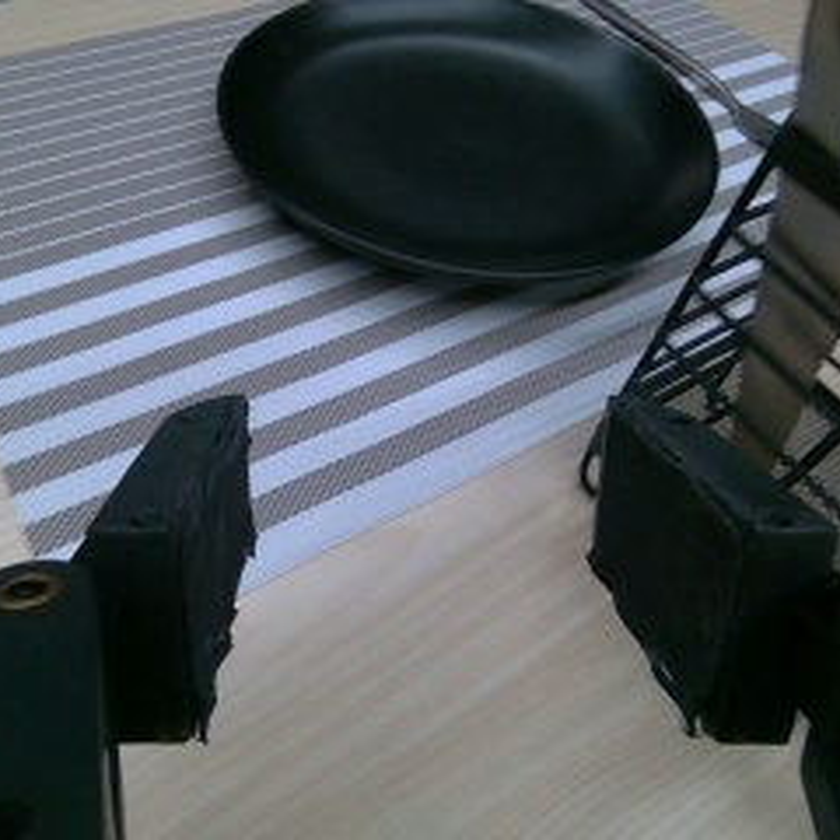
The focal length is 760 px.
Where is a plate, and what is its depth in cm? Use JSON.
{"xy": [463, 120], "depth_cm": 34.3}
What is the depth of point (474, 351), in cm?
27.2
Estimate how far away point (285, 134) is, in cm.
32.0
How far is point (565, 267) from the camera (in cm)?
27.2
